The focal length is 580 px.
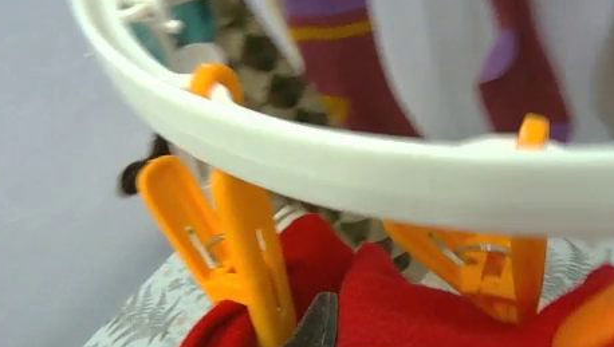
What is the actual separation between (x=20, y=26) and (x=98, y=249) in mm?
310

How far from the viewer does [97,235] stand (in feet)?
2.761

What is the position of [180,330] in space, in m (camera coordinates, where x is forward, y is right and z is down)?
(0.736, -0.162, 0.201)

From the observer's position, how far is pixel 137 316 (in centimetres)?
79.5

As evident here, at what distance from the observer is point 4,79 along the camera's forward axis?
28.77 inches

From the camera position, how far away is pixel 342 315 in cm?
12.3

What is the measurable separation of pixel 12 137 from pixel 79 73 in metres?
0.117

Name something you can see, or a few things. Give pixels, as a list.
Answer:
- red sock (471, 331)

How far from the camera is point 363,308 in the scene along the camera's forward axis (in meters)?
0.125

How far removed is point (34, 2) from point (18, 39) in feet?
0.160

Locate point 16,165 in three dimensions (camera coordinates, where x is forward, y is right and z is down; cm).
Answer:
(75.5, -36.3, -0.8)

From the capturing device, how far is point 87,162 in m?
0.814

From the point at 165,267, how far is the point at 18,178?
225 millimetres

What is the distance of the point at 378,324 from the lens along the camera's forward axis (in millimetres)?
114

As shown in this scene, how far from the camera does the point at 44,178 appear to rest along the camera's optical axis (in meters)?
0.780
